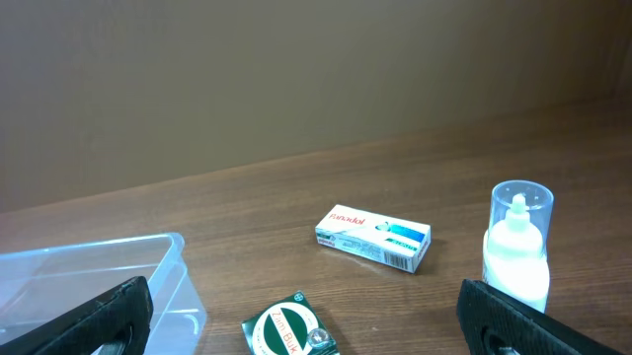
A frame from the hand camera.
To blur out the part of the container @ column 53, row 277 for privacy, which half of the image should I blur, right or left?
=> left
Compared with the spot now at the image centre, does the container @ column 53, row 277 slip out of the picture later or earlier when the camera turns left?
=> later
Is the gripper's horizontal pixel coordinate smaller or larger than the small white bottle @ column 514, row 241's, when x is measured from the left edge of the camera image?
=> smaller
